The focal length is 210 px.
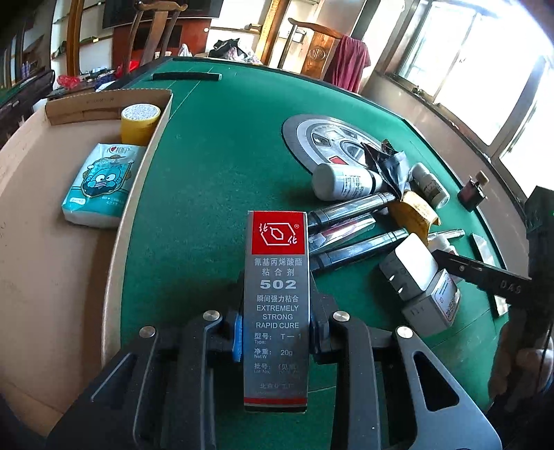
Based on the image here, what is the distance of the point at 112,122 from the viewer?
180 mm

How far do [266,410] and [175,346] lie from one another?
0.150 ft

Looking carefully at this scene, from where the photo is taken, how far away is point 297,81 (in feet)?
1.577

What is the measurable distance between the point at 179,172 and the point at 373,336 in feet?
0.600

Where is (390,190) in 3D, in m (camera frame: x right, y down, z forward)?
(0.120, -0.038, 0.196)

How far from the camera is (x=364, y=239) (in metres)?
0.165

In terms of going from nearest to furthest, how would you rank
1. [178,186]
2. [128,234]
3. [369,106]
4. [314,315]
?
[314,315] → [128,234] → [178,186] → [369,106]

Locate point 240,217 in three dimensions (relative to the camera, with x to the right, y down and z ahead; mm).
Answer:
(-26, -8, 161)

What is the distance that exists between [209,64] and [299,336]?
624mm

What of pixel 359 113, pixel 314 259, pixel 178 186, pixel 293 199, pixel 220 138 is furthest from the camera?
pixel 359 113

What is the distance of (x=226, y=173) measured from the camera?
0.185m

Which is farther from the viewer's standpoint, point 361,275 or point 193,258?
point 361,275

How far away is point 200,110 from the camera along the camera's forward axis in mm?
248

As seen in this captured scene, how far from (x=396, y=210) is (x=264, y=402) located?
211 millimetres

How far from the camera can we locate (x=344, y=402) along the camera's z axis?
0.041 m

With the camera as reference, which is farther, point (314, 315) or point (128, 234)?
point (128, 234)

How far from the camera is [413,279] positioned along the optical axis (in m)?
0.139

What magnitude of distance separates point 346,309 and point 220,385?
0.320 ft

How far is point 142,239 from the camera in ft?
0.415

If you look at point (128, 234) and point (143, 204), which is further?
point (143, 204)

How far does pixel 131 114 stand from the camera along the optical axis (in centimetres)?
14.7

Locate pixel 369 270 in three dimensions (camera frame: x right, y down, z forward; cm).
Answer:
(7.9, 3.6, 16.3)

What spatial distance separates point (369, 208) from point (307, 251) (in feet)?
0.350
